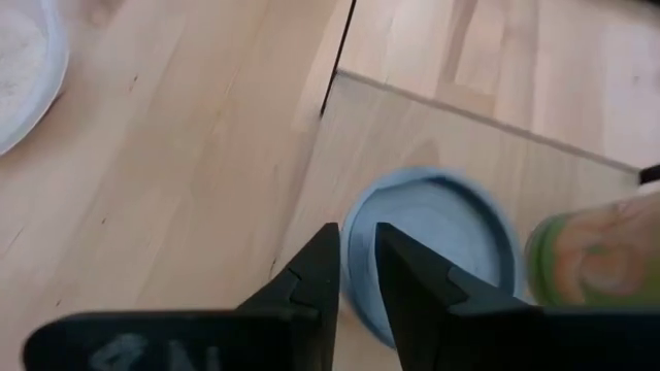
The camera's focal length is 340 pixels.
Sweeping your eyes across this photo in one direction, from which side, right or left, should you start so that the blue-grey-top can at pixel (443, 216) is seen before the green-label can at pixel (593, 259)?
=> Left
If you cut the picture in two and binned the half without the green-label can at pixel (593, 259), which half, left or right, did you bin?
=> Left
If the blue-grey-top can at pixel (443, 216) were pushed directly away from the centre of the photo, which way would it move in the image, right or left?
=> Right
